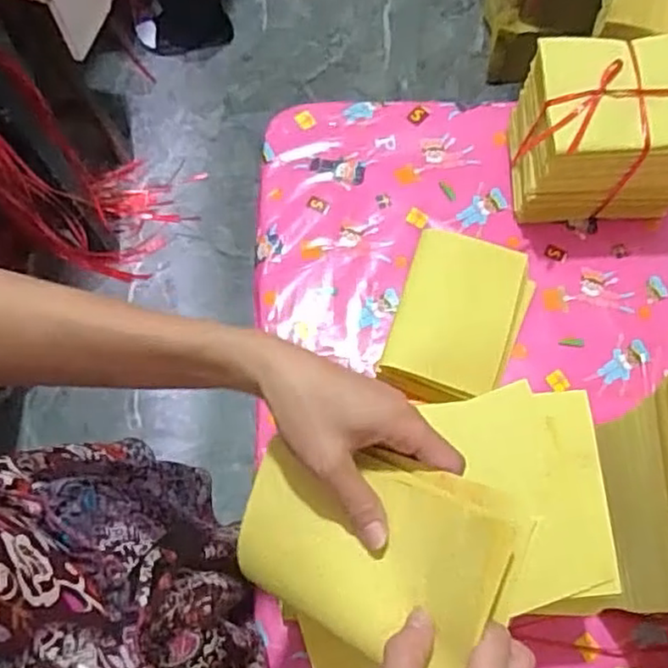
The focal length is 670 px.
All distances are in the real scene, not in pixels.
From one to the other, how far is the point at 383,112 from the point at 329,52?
1036 mm

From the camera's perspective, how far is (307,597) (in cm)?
38.5

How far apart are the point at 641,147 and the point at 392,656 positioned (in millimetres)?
499

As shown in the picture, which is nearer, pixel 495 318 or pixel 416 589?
pixel 416 589

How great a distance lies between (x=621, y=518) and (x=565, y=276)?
0.26 meters

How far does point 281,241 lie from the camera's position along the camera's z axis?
716 millimetres

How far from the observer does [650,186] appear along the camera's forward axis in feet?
2.13

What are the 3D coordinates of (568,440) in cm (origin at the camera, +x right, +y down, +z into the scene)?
(18.4, 8.3, 51.2)

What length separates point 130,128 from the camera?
1.69 metres

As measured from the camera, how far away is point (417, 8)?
1.72 m

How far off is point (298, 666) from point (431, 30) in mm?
1576

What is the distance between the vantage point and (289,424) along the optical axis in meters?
0.36

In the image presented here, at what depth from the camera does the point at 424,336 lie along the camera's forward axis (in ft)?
2.17

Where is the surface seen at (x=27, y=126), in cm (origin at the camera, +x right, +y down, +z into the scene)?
(-53.7, -36.1, 126.2)

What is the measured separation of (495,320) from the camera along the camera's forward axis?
64.9cm

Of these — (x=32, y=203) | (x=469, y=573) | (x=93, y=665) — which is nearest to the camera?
(x=93, y=665)

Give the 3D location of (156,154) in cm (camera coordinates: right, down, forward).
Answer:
(-41.2, -41.5, 164.8)

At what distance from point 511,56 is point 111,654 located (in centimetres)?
153.3

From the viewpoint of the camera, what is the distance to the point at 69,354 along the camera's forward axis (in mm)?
384

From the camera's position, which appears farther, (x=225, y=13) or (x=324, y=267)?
(x=225, y=13)

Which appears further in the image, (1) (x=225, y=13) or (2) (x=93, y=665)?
(1) (x=225, y=13)

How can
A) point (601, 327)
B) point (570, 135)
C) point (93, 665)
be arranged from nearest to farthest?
point (93, 665) < point (570, 135) < point (601, 327)

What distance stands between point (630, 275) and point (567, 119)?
0.18 m
